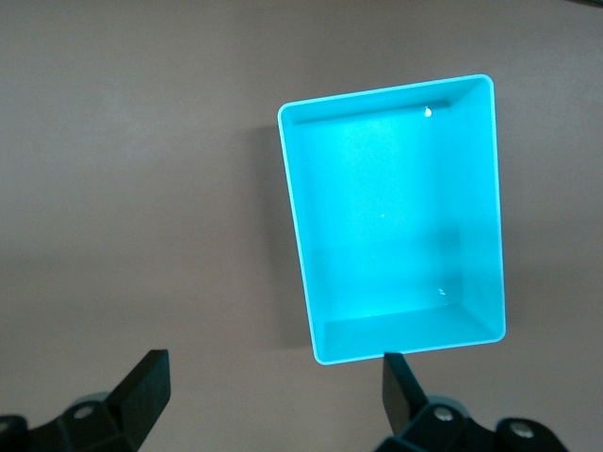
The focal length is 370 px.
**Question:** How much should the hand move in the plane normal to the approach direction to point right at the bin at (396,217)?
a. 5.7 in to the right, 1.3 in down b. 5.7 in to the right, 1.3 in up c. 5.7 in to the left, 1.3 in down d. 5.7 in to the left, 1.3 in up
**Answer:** b. 5.7 in to the right, 1.3 in up

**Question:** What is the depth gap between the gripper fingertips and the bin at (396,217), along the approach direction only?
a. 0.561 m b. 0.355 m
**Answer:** b. 0.355 m

